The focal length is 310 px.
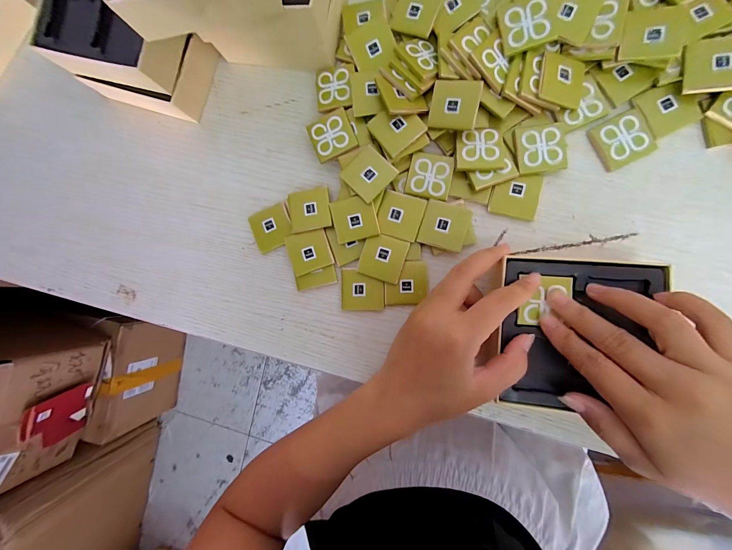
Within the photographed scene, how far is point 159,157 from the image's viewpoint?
0.301 meters

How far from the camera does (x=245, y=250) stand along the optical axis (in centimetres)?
28.6

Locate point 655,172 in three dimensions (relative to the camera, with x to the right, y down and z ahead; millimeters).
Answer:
(220, -78, 235)

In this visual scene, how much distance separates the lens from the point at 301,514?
0.864ft

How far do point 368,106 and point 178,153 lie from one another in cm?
18.7

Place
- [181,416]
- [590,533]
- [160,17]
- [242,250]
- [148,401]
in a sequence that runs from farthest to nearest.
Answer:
[181,416], [148,401], [590,533], [242,250], [160,17]

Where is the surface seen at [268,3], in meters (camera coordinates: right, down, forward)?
(-0.064, -0.179, 0.205)

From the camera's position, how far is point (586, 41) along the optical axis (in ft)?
0.753

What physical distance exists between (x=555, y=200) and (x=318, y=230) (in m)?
0.193

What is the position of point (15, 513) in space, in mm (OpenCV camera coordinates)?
(-768, 522, 679)

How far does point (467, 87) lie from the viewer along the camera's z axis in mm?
237

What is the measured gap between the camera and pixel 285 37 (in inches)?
9.32

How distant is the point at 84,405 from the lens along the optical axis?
0.801 metres

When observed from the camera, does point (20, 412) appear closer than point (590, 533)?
No

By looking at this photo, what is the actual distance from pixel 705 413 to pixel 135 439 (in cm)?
128.3

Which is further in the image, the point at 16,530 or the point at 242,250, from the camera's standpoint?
the point at 16,530

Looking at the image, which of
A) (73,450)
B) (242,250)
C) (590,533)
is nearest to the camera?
(242,250)

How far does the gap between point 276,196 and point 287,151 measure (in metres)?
0.041

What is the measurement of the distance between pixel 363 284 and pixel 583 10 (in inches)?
10.28

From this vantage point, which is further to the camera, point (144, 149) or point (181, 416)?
point (181, 416)

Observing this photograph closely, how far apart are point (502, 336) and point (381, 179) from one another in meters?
0.150

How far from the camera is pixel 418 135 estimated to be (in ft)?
0.818

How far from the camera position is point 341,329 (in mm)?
270
